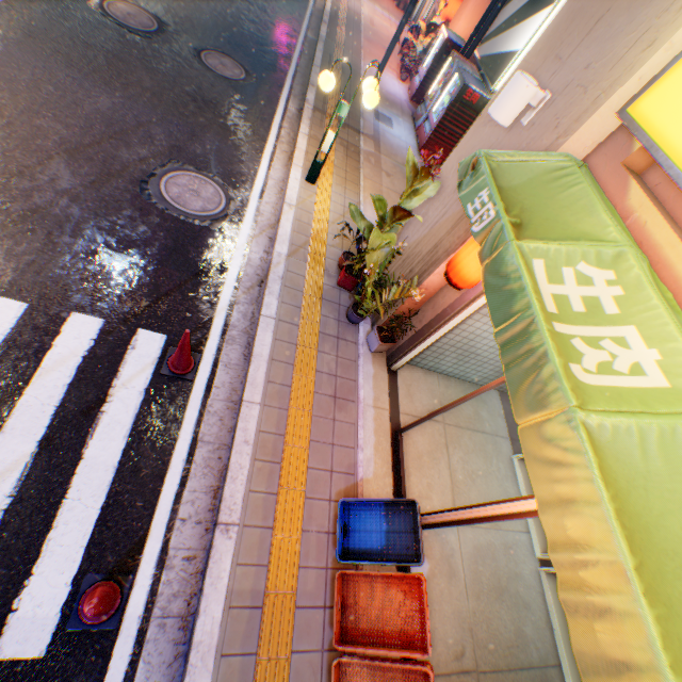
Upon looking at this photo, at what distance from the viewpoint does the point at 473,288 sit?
422 cm

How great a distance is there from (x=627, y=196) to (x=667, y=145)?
1.32ft

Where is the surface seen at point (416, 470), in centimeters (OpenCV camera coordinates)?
(109, 188, 496)

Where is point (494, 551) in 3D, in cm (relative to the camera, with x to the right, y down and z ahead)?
(220, 301, 488)

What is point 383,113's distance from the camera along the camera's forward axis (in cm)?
1097

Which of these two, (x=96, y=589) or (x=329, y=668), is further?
(x=329, y=668)

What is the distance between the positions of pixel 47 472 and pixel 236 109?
314 inches

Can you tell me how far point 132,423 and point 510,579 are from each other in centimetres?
539

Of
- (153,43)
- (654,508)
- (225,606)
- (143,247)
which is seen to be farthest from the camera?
(153,43)

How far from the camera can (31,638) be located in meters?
2.79

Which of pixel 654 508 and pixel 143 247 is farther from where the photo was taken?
pixel 143 247

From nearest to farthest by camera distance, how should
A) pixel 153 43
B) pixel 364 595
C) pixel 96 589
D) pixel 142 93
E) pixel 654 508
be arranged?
pixel 654 508, pixel 96 589, pixel 364 595, pixel 142 93, pixel 153 43

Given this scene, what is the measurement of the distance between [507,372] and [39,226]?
5.78 meters

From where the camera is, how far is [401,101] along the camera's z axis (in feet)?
40.2

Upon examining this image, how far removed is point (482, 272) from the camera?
8.68 ft

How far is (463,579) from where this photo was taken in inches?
176

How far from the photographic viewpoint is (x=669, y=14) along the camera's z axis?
260 centimetres

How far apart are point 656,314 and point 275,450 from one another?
378 centimetres

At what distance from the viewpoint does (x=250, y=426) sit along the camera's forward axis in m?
4.21

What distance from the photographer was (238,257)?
5.70 m

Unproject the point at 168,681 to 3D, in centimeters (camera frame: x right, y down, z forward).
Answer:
(-151, 300, 300)

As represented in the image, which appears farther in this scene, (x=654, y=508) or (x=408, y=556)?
(x=408, y=556)

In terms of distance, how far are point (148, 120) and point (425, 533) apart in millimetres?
8353
